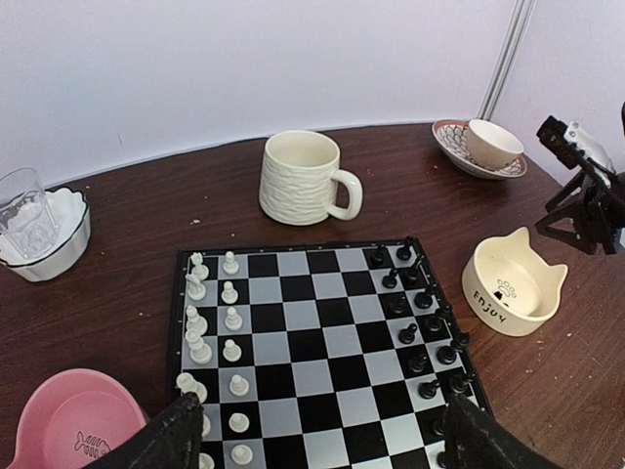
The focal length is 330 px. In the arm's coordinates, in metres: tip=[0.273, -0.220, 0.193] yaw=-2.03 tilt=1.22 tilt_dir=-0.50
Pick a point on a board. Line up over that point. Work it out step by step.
Board: pixel (333, 400)
Going straight down, the gripper lands: below the image
Error right in the image ≈ 0.027 m
Error up in the image ≈ 0.060 m
Image right, in the arm's axes = (cos(yaw), sin(yaw)) = (cos(-2.03), sin(-2.03)) = (-0.443, -0.896)
Image up, in the arm's axes = (-sin(yaw), cos(yaw)) = (0.896, -0.443)
Move = error right · image right + error up · image up = 0.027 · (-0.443, -0.896) + 0.060 · (0.896, -0.443) = (0.042, -0.051) m
Goal = tip + move = (0.273, -0.220) + (0.042, -0.051) = (0.315, -0.271) m
Length of the move = √(0.042² + (-0.051)²) = 0.066 m
Lined up to begin with (within 0.02 m)? 0.066 ≥ 0.02, so no
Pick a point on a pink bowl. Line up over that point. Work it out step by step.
Pink bowl: pixel (81, 414)
Going straight down, the gripper lands: below the image
Error right in the image ≈ -0.191 m
Error up in the image ≈ 0.012 m
Image right, in the arm's axes = (cos(yaw), sin(yaw)) = (cos(-2.03), sin(-2.03)) = (-0.443, -0.896)
Image up, in the arm's axes = (-sin(yaw), cos(yaw)) = (0.896, -0.443)
Move = error right · image right + error up · image up = -0.191 · (-0.443, -0.896) + 0.012 · (0.896, -0.443) = (0.095, 0.166) m
Goal = tip + move = (0.273, -0.220) + (0.095, 0.166) = (0.368, -0.054) m
Length of the move = √(0.095² + 0.166²) = 0.191 m
Lined up to begin with (within 0.02 m)? 0.191 ≥ 0.02, so no
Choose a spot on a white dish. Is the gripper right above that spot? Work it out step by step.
White dish: pixel (68, 205)
Going straight down, the gripper lands: below the image
Error right in the image ≈ -0.325 m
Error up in the image ≈ 0.251 m
Image right, in the arm's axes = (cos(yaw), sin(yaw)) = (cos(-2.03), sin(-2.03)) = (-0.443, -0.896)
Image up, in the arm's axes = (-sin(yaw), cos(yaw)) = (0.896, -0.443)
Move = error right · image right + error up · image up = -0.325 · (-0.443, -0.896) + 0.251 · (0.896, -0.443) = (0.369, 0.180) m
Goal = tip + move = (0.273, -0.220) + (0.369, 0.180) = (0.642, -0.040) m
Length of the move = √(0.369² + 0.180²) = 0.411 m
Lined up (within 0.02 m)? 0.411 ≥ 0.02, so no
